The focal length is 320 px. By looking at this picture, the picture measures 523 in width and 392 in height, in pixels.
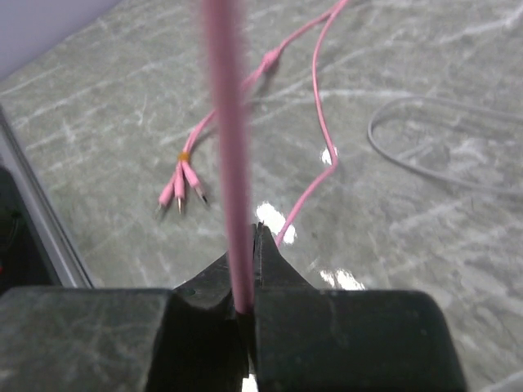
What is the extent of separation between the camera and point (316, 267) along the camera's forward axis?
23.2 centimetres

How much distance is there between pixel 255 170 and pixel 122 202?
13.0 centimetres

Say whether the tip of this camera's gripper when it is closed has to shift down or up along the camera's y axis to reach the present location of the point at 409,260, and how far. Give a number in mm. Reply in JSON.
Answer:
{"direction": "down", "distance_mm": 27}

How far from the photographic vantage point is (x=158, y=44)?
1.370 feet

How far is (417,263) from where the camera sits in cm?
21.9

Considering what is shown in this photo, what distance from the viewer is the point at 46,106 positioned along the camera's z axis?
1.326ft

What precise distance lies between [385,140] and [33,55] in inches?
20.43

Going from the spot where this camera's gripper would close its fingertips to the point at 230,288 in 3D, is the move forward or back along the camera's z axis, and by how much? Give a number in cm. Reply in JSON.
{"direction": "back", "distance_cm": 7.0}

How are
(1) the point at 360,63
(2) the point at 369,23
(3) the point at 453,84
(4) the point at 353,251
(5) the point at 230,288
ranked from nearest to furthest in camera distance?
(5) the point at 230,288 → (4) the point at 353,251 → (3) the point at 453,84 → (1) the point at 360,63 → (2) the point at 369,23

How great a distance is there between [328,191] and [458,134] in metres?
0.116

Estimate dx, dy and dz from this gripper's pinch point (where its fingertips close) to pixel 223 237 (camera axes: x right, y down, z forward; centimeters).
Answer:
(-3.0, 1.6, 11.1)

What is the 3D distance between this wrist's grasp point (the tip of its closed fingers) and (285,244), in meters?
0.100

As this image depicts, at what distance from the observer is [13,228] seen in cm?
29.3

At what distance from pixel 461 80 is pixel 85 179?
372 millimetres

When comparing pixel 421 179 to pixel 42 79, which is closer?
pixel 421 179

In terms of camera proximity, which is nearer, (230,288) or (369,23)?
(230,288)

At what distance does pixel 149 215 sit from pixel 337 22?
0.292 meters

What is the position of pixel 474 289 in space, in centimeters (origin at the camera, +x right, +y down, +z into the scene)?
(13.2, 6.1, 20.3)

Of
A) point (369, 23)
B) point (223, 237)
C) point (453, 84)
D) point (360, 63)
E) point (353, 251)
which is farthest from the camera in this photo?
point (369, 23)

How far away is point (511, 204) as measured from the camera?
22.4 cm

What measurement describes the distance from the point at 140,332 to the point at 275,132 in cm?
28.0

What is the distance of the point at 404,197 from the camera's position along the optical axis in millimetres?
243

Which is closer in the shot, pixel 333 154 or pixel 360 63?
pixel 333 154

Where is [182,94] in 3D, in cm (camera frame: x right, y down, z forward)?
(-9.5, -11.1, 35.7)

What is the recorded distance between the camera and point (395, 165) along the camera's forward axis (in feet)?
0.847

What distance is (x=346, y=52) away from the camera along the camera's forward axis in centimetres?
33.5

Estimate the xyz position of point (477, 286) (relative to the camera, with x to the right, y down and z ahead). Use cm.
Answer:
(13.5, 5.9, 20.4)
